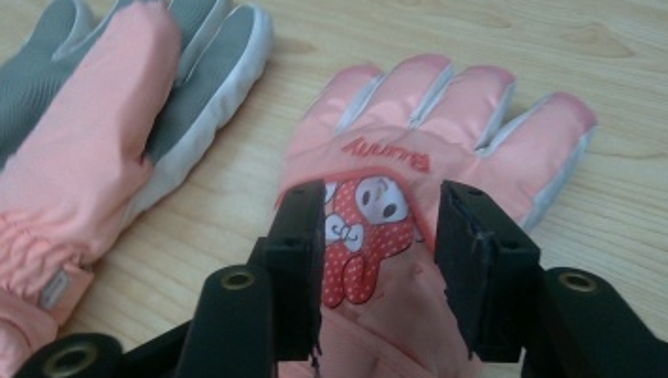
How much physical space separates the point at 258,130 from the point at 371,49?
0.255 ft

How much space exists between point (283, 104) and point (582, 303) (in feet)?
0.557

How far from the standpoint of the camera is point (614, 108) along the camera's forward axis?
0.205 metres

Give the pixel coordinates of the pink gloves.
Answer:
(433, 160)

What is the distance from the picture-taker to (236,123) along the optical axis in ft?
0.665

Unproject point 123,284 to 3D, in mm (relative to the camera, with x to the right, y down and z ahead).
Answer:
(-86, 39, 168)

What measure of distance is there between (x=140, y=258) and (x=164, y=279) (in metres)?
0.015

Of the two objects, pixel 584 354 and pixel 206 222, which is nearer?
pixel 584 354

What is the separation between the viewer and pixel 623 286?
0.165 metres

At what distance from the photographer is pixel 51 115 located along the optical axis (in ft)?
0.497

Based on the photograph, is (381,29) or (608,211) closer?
(608,211)

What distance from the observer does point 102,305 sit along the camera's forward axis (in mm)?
164

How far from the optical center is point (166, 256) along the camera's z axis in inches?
6.81

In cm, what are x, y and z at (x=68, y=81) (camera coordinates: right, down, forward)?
(-10.0, -4.0, 15.6)

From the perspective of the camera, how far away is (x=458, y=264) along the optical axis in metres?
0.087

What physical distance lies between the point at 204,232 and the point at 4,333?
7.4cm

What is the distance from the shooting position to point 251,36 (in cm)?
18.8

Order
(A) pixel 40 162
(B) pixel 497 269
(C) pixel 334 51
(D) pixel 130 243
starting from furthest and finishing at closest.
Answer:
(C) pixel 334 51, (D) pixel 130 243, (A) pixel 40 162, (B) pixel 497 269
